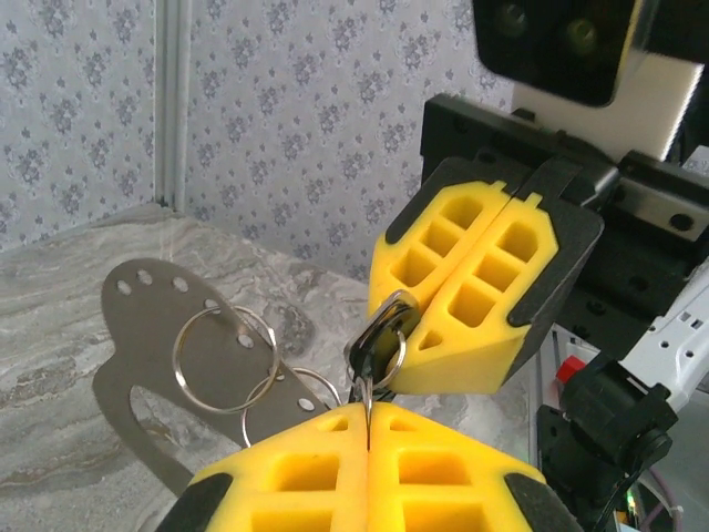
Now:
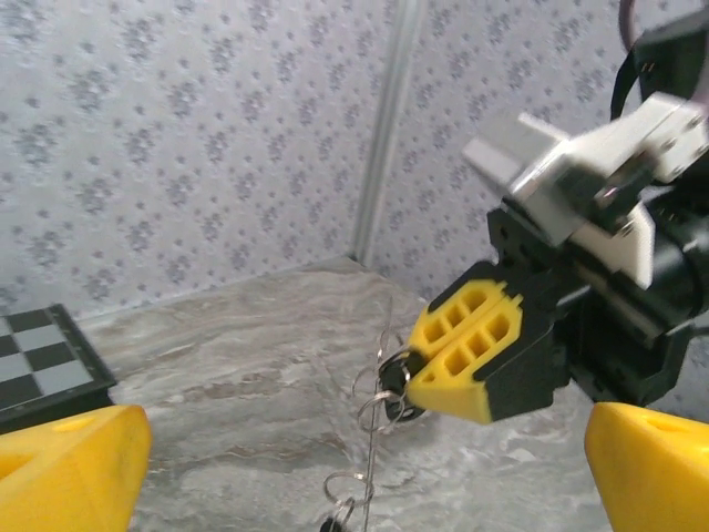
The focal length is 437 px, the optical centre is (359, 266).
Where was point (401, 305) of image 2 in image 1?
[223, 250]
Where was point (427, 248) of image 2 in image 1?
[245, 184]
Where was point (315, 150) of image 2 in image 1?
[80, 71]
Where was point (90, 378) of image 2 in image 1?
out of view
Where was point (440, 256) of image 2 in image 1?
[261, 191]
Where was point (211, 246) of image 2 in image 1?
out of view
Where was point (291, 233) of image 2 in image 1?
[71, 181]
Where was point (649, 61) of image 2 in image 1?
moved
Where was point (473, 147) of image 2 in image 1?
moved
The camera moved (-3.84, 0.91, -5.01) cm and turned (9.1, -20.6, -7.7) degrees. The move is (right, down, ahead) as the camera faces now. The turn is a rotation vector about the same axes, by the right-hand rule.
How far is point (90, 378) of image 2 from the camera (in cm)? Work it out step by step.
Match in image 1: out of view, so can't triangulate
Depth ≈ 43.6 cm
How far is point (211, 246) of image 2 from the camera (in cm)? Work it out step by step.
Match in image 1: out of view, so can't triangulate
Depth ≈ 72.6 cm
